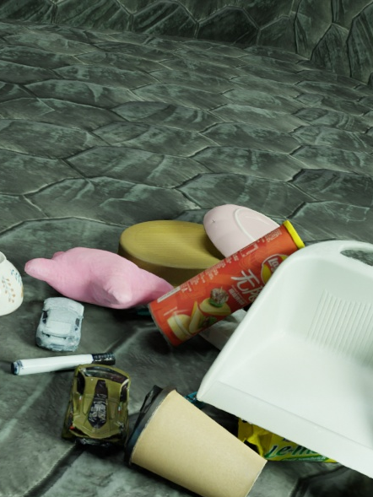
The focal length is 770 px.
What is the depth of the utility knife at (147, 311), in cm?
108.0
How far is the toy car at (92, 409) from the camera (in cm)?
86.0
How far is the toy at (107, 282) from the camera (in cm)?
107.6
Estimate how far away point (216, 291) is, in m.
0.972
